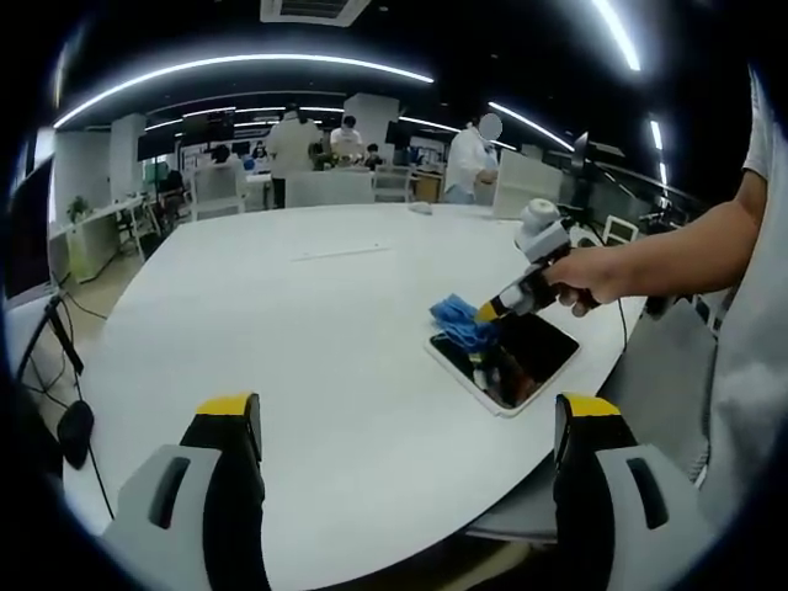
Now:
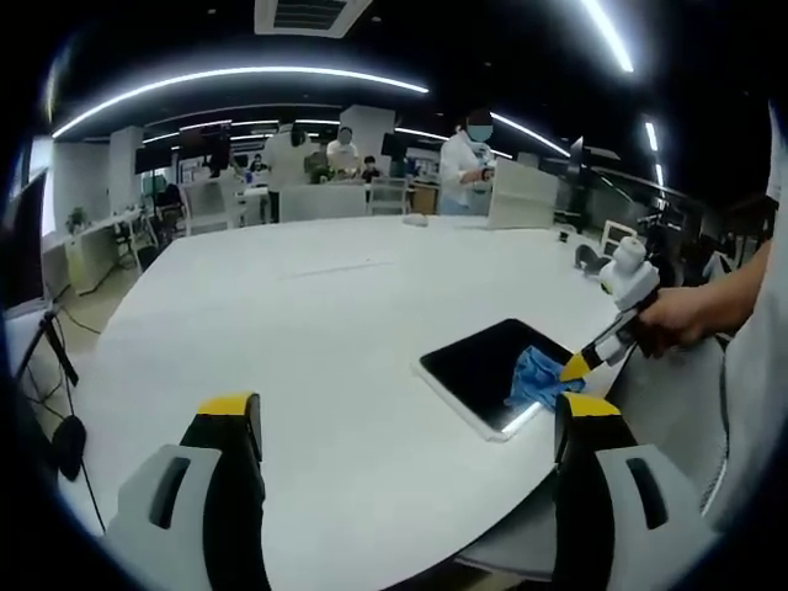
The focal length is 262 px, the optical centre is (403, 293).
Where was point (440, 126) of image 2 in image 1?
[446, 117]
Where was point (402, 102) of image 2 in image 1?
[406, 91]
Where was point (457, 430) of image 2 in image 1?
[467, 406]
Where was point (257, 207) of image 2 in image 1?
[261, 193]
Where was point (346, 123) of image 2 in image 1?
[350, 111]
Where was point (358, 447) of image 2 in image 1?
[373, 422]
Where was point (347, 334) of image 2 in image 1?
[358, 315]
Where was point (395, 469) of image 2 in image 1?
[409, 443]
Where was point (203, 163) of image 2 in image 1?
[206, 149]
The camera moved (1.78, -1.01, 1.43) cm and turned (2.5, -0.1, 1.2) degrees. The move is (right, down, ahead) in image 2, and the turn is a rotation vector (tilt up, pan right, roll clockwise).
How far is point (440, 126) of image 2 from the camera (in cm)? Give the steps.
Same point in image 1: (446, 117)
Lens distortion: too large to triangulate
Estimated depth ≈ 510.8 cm
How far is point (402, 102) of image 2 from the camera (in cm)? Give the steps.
Same point in image 1: (406, 91)
Lens distortion: too large to triangulate
Estimated depth ≈ 414.7 cm
